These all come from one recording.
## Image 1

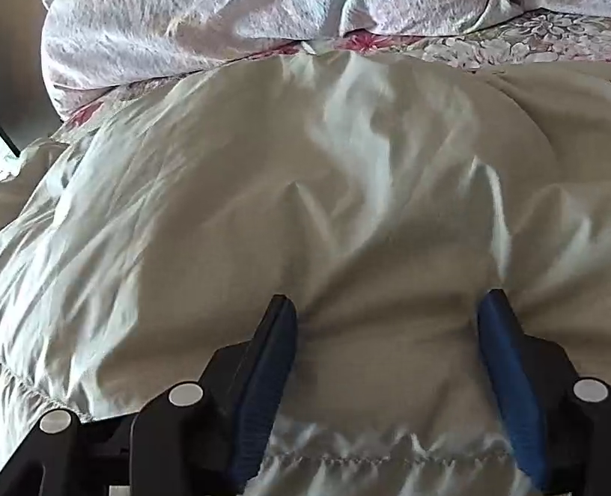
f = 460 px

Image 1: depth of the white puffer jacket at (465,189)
11.9 centimetres
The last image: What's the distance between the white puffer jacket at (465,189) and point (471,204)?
0.4 centimetres
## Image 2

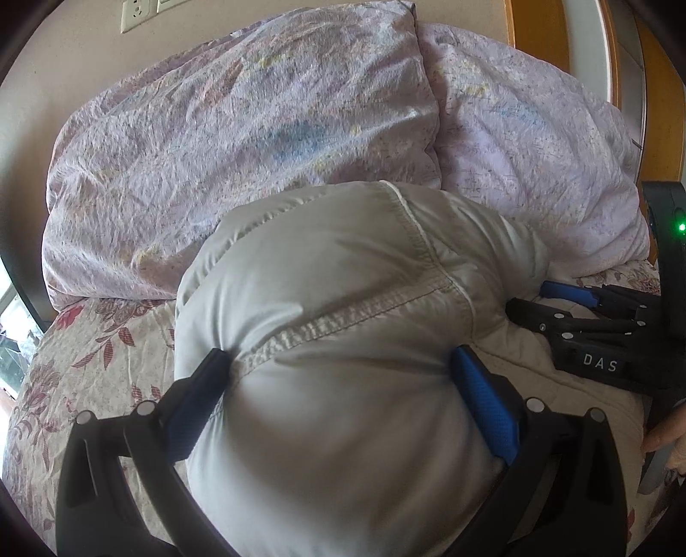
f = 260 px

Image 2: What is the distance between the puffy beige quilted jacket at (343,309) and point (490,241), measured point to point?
10.5 centimetres
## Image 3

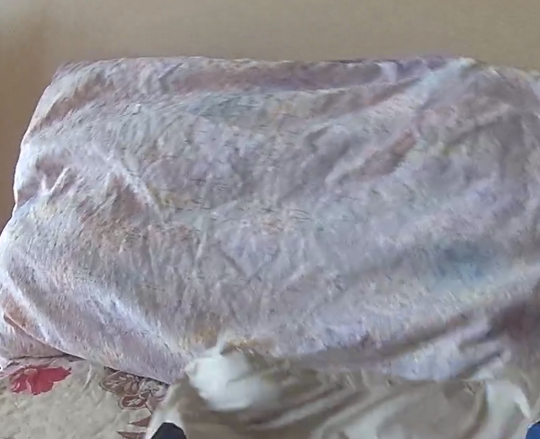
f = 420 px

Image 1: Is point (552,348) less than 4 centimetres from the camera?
No
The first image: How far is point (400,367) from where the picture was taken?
10.7 centimetres
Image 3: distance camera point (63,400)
33.0 centimetres
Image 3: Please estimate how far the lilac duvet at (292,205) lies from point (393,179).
9.0 centimetres
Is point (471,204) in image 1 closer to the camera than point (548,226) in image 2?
Yes
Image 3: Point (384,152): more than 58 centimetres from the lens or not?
No
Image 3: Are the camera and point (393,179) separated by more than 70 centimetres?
No
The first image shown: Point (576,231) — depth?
10.5 centimetres
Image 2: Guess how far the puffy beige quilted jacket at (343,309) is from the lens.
9.8 centimetres
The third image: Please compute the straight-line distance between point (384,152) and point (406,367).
18.2 centimetres
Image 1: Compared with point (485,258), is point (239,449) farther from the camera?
No
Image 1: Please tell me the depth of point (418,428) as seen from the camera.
9.7 centimetres
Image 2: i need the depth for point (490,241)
14.1 centimetres
